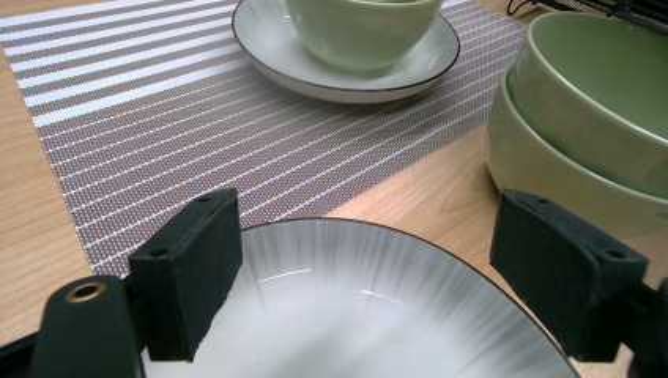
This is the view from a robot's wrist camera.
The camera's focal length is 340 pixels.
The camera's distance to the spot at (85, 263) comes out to 16.1 cm.
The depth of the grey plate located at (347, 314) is 14.9 cm.
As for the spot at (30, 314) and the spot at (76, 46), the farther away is the spot at (76, 46).
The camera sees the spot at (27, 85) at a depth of 23.2 cm.
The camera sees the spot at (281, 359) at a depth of 13.8 cm.
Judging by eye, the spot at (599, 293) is 6.4 cm from the camera.
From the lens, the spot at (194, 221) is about 7.6 cm away.
